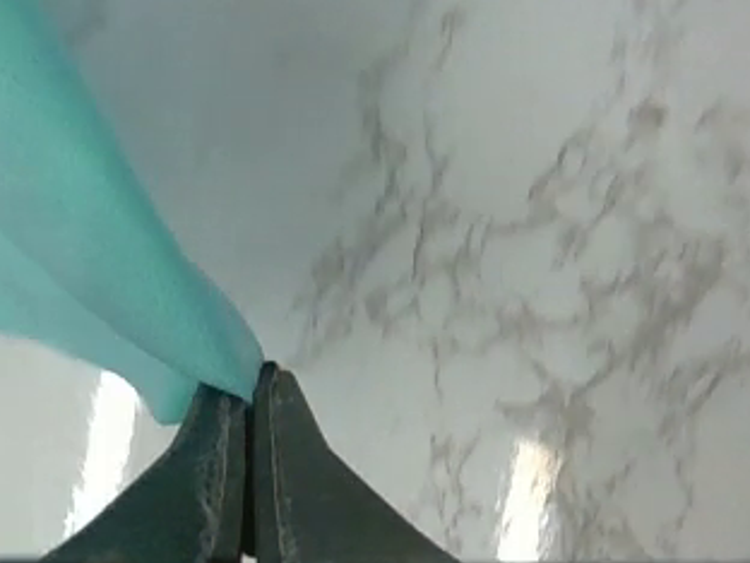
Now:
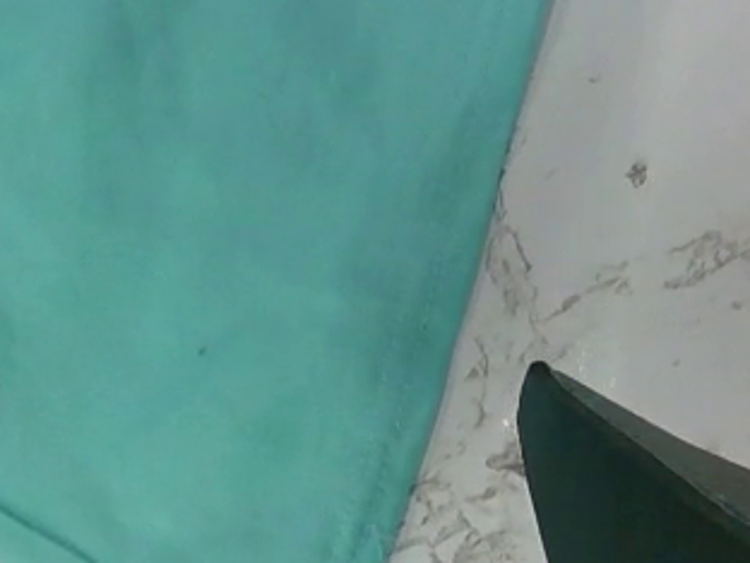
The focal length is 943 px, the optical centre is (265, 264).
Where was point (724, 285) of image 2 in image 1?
out of view
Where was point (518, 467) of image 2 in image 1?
[651, 117]
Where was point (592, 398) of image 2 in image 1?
on the gripper
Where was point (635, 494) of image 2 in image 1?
on the gripper
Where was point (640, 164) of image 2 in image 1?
out of view
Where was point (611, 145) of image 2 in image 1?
out of view
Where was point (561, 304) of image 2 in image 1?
out of view
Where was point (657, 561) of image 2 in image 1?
on the gripper
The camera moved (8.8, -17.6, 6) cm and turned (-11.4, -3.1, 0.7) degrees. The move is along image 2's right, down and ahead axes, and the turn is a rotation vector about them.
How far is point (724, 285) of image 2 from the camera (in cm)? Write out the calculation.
In image 1: out of view, so can't triangulate
Depth by eye ≈ 24.1 cm
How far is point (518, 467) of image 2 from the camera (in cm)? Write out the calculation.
In image 1: (651, 117)
Lens distortion: small
Without the rotation = (651, 117) rotated by (11.4, 3.1, -0.7) degrees = (732, -96)
Disparity in y = -96 − 467 = -563 px
Pixels from centre = -96 − 264 = -360 px
Depth = (focal length × move down − pixels from centre × move ahead) ÷ disparity = (943 × (-17.6) − (-360) × 6) ÷ (-563) = (-16596.8 − (-2160)) ÷ (-563) = -14436.8 ÷ (-563) = 25.6 cm
